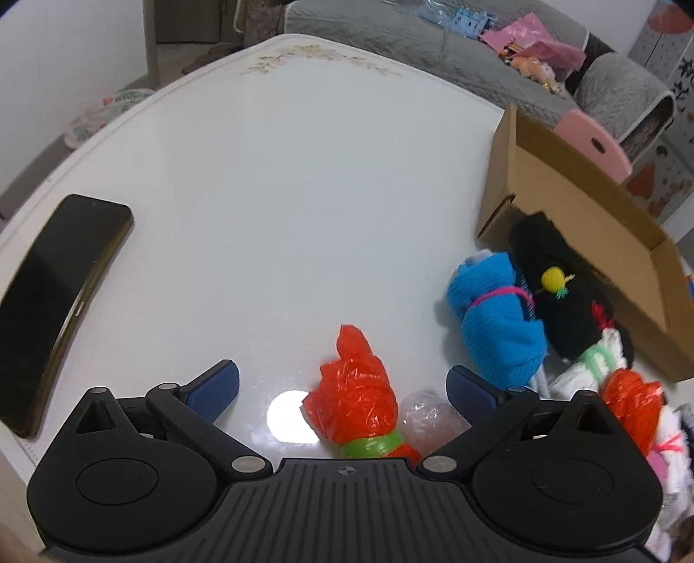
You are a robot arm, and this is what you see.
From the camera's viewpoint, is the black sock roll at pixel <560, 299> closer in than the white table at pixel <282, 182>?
yes
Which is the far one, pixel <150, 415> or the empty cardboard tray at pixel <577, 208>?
The empty cardboard tray at pixel <577, 208> is further away.
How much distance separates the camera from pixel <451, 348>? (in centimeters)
I'd say 21.0 cm.
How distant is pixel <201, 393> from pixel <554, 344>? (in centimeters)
~19.3 cm
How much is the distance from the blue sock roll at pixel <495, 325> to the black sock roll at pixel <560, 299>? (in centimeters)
They're about 5.2 cm apart.
